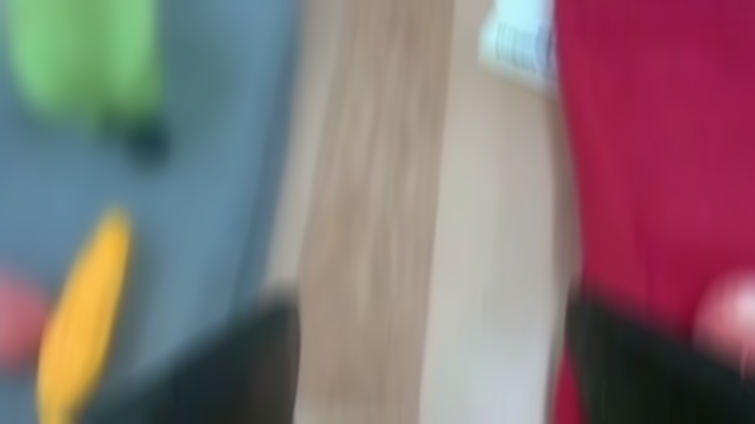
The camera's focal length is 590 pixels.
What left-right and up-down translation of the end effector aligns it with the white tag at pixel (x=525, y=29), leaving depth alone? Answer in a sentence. That's 5.1 cm to the right and 4.0 cm up.
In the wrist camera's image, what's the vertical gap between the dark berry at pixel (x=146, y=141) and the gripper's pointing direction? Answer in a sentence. Moving 0.6 cm up aligns it.
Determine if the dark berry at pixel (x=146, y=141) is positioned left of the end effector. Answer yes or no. yes
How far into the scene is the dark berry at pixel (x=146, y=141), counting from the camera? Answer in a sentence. The camera is 20.5 cm from the dark berry at pixel (x=146, y=141).
